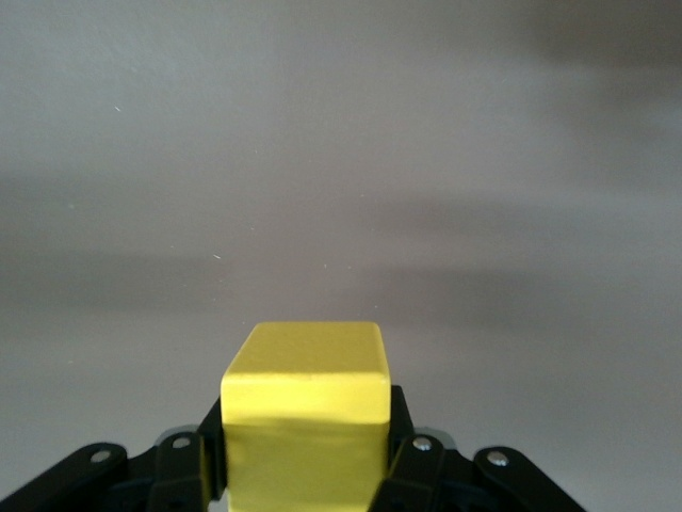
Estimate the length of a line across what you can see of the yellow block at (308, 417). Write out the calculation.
True size ≈ 5.3 cm
Opposite edges: (223, 417), (389, 417)
Size in the image = 389 - 223 = 166 px
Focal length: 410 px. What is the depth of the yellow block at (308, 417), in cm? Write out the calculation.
Distance = focal length · true size / size in the image = 410 · 5.3 / 166 = 13.1 cm
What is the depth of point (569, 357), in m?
0.423
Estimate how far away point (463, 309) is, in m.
0.404
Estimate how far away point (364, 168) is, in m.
0.360
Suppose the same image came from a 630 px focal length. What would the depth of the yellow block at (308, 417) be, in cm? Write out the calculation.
Distance = focal length · true size / size in the image = 630 · 5.3 / 166 = 20.1 cm
